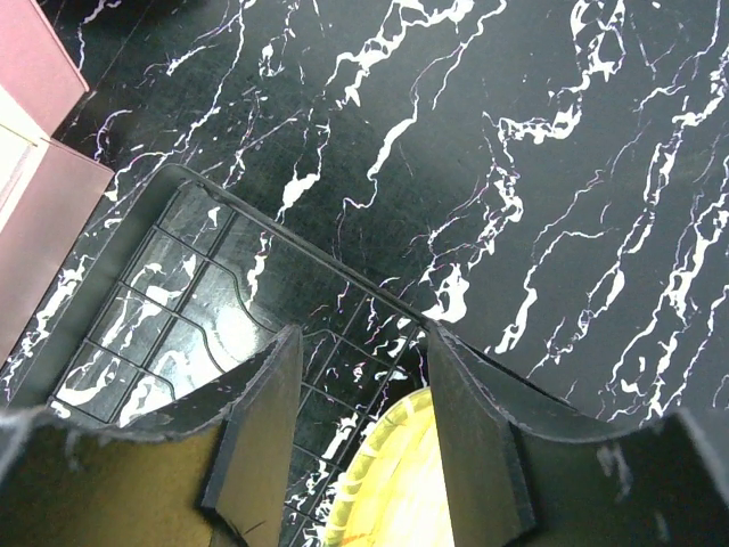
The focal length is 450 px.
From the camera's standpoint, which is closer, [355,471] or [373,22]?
[355,471]

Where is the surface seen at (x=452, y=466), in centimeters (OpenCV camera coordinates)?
(2.0, 4.5, 10.6)

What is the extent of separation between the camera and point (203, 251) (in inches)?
10.68

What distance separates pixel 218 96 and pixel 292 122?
4.6cm

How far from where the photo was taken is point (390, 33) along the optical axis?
285mm

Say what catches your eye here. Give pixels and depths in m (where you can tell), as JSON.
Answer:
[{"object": "black wire basket", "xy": [228, 296]}, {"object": "round yellow disc", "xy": [387, 479], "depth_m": 0.262}]

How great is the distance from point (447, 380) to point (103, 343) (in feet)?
0.766

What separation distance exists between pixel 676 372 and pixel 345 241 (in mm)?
280

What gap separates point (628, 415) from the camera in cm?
33.9

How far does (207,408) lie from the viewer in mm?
81

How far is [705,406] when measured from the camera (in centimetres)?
35.3

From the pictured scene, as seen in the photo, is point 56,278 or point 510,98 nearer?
point 56,278

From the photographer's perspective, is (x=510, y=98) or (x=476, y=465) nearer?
(x=476, y=465)

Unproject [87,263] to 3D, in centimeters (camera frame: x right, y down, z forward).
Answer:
(-16.6, -0.9, 26.0)

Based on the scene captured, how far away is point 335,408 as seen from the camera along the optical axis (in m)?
0.294

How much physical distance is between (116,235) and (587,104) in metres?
0.325

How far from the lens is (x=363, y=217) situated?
0.951 feet

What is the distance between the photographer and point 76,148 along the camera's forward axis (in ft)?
0.835
